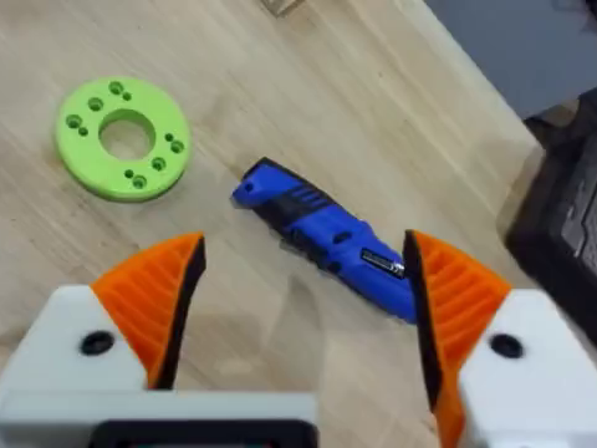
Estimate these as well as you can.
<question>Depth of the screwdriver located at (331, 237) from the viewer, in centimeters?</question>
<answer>35.3 cm</answer>
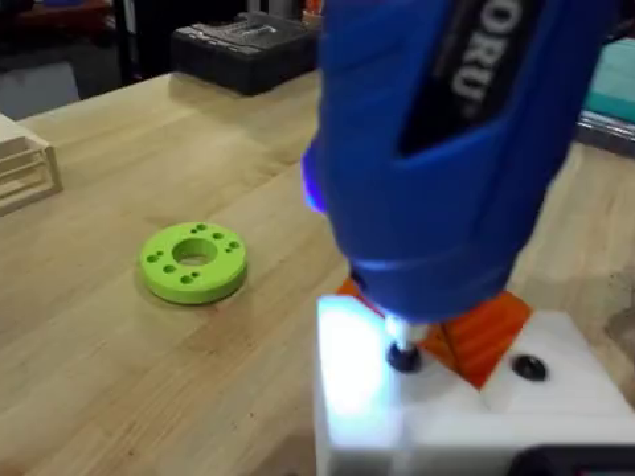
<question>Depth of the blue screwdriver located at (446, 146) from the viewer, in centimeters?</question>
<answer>9.9 cm</answer>
